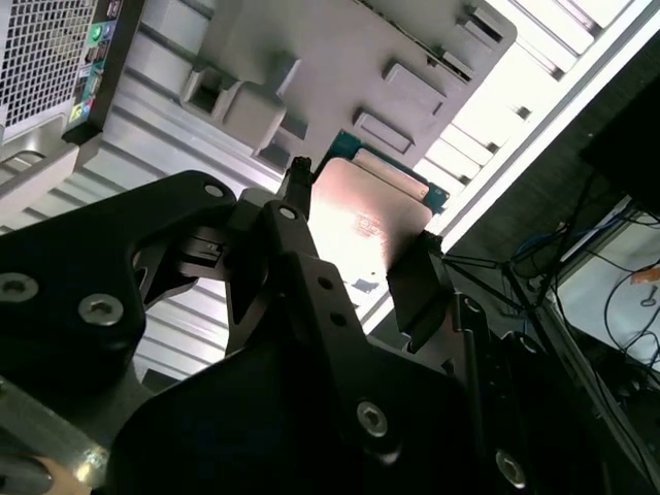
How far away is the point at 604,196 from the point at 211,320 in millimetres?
1317

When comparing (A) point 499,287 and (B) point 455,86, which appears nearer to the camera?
(B) point 455,86

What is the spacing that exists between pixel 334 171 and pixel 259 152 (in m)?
0.237

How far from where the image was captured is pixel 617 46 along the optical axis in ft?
1.110

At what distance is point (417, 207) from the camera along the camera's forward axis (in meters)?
0.141

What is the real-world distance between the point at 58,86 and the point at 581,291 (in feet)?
5.026

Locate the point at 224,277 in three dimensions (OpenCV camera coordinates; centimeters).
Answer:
(-2.7, 0.9, 10.8)

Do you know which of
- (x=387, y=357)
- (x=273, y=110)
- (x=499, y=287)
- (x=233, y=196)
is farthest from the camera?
(x=499, y=287)

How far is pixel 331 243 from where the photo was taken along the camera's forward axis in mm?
148

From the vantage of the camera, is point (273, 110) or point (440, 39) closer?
point (273, 110)

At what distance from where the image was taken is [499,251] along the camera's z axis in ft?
4.806

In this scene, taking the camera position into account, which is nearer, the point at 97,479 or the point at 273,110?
the point at 97,479

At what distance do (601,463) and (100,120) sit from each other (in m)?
0.418

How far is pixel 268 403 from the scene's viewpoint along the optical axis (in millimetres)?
66

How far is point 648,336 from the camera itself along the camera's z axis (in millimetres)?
1489

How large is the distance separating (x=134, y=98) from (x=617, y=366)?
2.000 metres

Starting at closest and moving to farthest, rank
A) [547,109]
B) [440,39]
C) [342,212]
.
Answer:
[342,212] < [440,39] < [547,109]

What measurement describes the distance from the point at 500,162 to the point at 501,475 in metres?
0.380

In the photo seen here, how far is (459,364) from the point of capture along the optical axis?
91mm

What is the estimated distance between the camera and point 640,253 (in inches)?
50.39

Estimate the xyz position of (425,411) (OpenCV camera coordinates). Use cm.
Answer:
(1.8, 3.1, 7.6)

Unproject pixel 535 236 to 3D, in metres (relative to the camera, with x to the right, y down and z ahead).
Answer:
(0.729, -0.031, 1.431)

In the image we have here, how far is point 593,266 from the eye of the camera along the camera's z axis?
131.3cm
